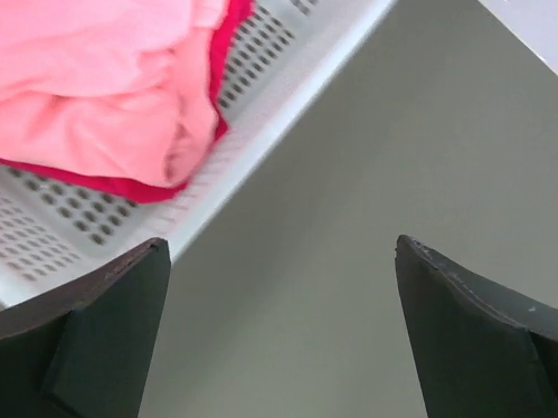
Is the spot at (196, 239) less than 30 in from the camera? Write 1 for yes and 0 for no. 1
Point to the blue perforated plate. I don't see any blue perforated plate in this image.
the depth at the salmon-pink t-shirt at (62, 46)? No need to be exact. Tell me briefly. Looks like 12 in.
